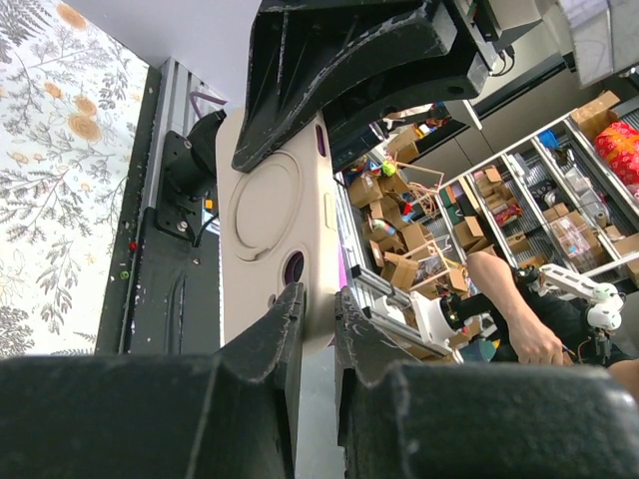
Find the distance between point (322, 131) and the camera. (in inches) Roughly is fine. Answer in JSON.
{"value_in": 7}
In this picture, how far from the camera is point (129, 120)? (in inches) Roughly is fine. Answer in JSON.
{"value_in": 23}
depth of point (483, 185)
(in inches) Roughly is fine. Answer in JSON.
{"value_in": 159}
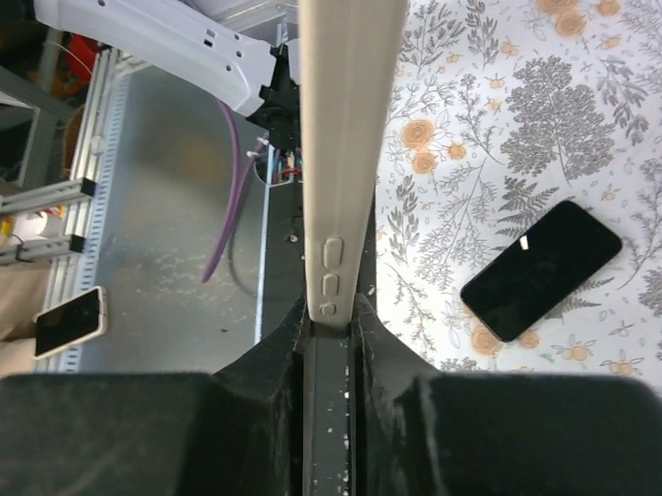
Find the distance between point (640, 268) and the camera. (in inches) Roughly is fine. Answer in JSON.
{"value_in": 15}
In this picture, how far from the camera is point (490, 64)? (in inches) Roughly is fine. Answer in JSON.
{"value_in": 19}
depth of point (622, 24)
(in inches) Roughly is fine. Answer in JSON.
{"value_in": 17}
